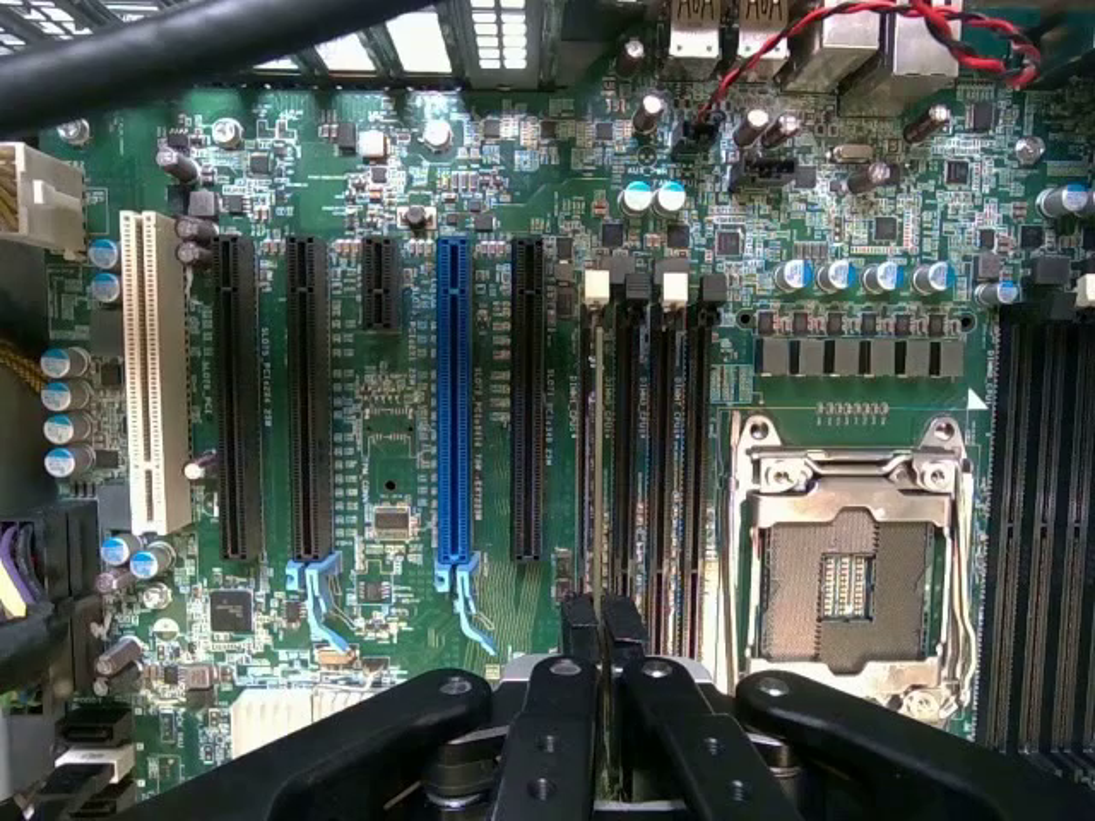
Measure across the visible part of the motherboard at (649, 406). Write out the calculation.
True size: about 27.0 cm
Edges: (57, 448), (994, 382)
Size in the image = sqrt((994 - 57)^2 + (448 - 382)^2) = 939 px
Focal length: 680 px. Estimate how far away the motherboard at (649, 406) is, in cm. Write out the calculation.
Depth = focal length * true size / size in the image = 680 * 27.0 / 939 = 19.6 cm
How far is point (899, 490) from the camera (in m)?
0.20
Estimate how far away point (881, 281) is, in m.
0.19
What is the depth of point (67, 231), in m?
0.18
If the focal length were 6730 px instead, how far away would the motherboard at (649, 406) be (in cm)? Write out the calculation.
Depth = focal length * true size / size in the image = 6730 * 27.0 / 939 = 193.5 cm
